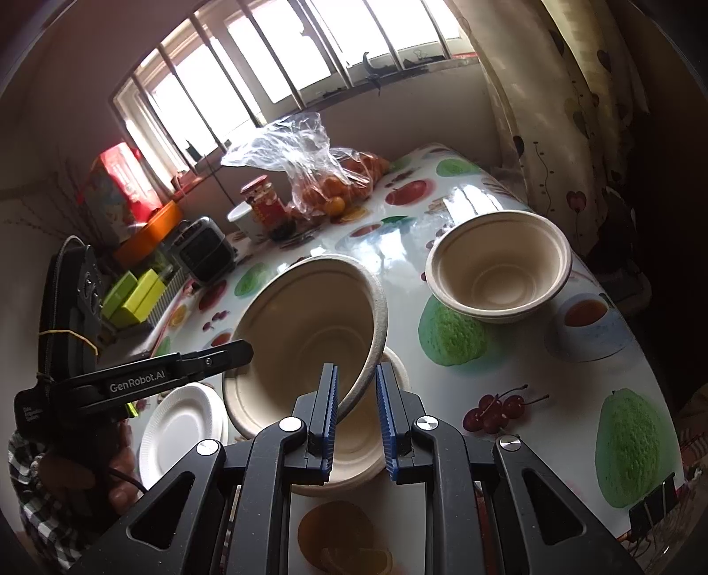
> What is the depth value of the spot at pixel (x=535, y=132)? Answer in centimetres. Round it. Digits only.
34
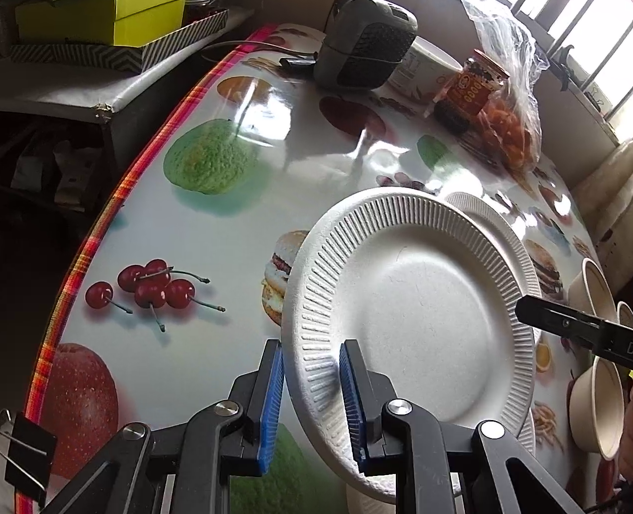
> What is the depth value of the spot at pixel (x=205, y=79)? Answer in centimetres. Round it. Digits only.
28
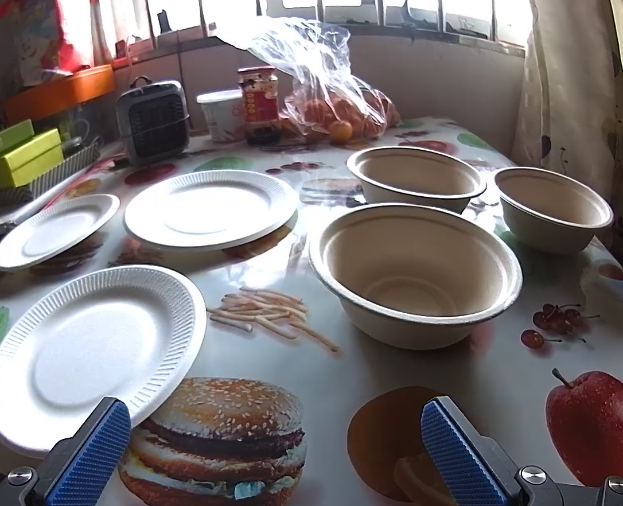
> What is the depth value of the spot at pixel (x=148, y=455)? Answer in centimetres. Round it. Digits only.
14
